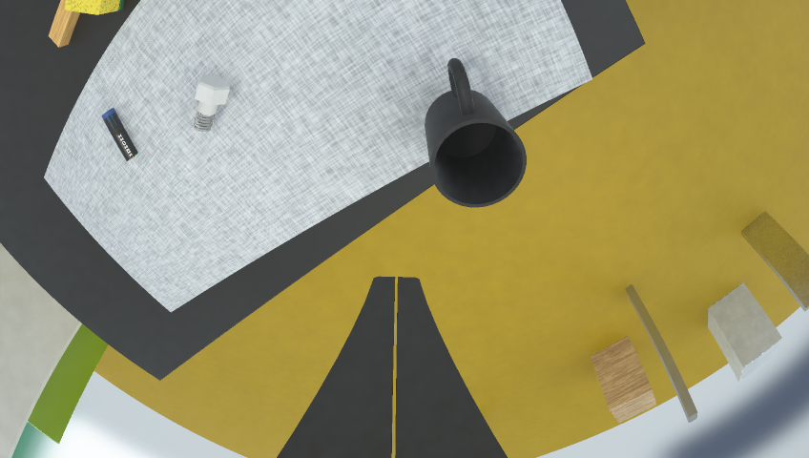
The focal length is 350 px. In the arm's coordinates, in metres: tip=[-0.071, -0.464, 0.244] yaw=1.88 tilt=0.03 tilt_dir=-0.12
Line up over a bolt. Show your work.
Bolt: pixel (209, 100)
Spot straight below the gripper: (403, 98)
Gap right in the picture ≈ -0.176 m
Gap up in the picture ≈ 0.013 m
Picture right, in the arm's axes = (cos(yaw), sin(yaw)) = (cos(1.88), sin(1.88)) = (-0.304, 0.953)
Picture up, in the arm's axes = (-sin(yaw), cos(yaw)) = (-0.953, -0.304)
Move = gap right × picture right + gap up × picture up = -0.176 × (-0.304, 0.953) + 0.013 × (-0.953, -0.304) = (0.041, -0.172) m
Target = tip + move = (-0.071, -0.464) + (0.041, -0.172) = (-0.030, -0.636) m
Distance to move = √(0.041² + (-0.172)²) = 0.177 m
Already lined up (within 0.02 m)? 0.177 ≥ 0.02, so no
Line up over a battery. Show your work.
Battery: pixel (119, 134)
Spot straight below the gripper: (403, 98)
Gap right in the picture ≈ -0.324 m
Gap up in the picture ≈ -0.013 m
Picture right, in the arm's axes = (cos(yaw), sin(yaw)) = (cos(1.88), sin(1.88)) = (-0.304, 0.953)
Picture up, in the arm's axes = (-sin(yaw), cos(yaw)) = (-0.953, -0.304)
Move = gap right × picture right + gap up × picture up = -0.324 × (-0.304, 0.953) + (-0.013) × (-0.953, -0.304) = (0.111, -0.305) m
Target = tip + move = (-0.071, -0.464) + (0.111, -0.305) = (0.040, -0.769) m
Distance to move = √(0.111² + (-0.305)²) = 0.325 m
Already lined up (within 0.02 m)? 0.325 ≥ 0.02, so no
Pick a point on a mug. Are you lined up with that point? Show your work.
Mug: pixel (471, 149)
Spot straight below the gripper: (403, 98)
Gap right in the picture ≈ 0.067 m
Gap up in the picture ≈ -0.047 m
Picture right, in the arm's axes = (cos(yaw), sin(yaw)) = (cos(1.88), sin(1.88)) = (-0.304, 0.953)
Picture up, in the arm's axes = (-sin(yaw), cos(yaw)) = (-0.953, -0.304)
Move = gap right × picture right + gap up × picture up = 0.067 × (-0.304, 0.953) + (-0.047) × (-0.953, -0.304) = (0.024, 0.078) m
Target = tip + move = (-0.071, -0.464) + (0.024, 0.078) = (-0.047, -0.386) m
Distance to move = √(0.024² + 0.078²) = 0.082 m
Lined up (within 0.02 m)? 0.082 ≥ 0.02, so no
